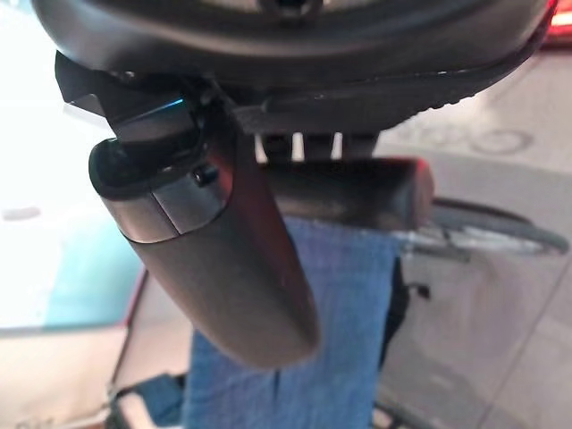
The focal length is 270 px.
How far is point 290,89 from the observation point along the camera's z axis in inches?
2.46

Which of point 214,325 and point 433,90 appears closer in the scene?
point 433,90

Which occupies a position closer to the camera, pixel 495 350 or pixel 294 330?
pixel 294 330

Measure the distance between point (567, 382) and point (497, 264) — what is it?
0.774 feet

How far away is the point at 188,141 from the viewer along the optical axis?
0.215ft

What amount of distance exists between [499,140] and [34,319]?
2417mm

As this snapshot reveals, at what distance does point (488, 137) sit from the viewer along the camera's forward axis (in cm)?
63.8

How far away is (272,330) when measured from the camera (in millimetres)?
100

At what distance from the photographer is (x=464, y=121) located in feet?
2.245

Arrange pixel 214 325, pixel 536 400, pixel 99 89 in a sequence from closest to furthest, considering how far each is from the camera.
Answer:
1. pixel 99 89
2. pixel 214 325
3. pixel 536 400

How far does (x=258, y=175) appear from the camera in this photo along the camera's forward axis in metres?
0.081

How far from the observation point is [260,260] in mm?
82

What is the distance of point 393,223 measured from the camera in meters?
0.098

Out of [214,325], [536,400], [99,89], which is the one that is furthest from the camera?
[536,400]

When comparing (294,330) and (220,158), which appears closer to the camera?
(220,158)

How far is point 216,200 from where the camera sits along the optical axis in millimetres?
70

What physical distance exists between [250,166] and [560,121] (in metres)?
0.760

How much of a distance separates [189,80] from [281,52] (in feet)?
0.080

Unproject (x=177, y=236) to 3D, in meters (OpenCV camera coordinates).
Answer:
(-0.029, 0.004, 0.072)

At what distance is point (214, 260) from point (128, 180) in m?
0.030

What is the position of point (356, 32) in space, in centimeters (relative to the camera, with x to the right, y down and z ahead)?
(1.2, -3.3, 4.6)

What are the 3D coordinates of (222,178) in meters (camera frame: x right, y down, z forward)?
(-0.016, -0.012, 0.070)

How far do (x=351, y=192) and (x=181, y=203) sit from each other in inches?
2.49
